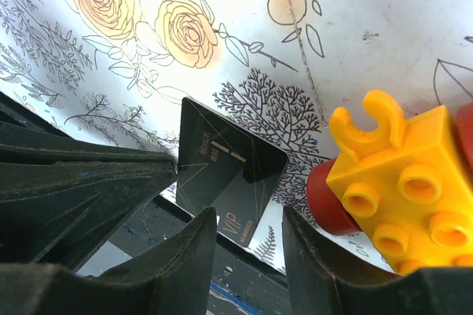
[request] Is the yellow brick toy at pixel (401, 177) leftward or rightward of the gripper?
[reply] right
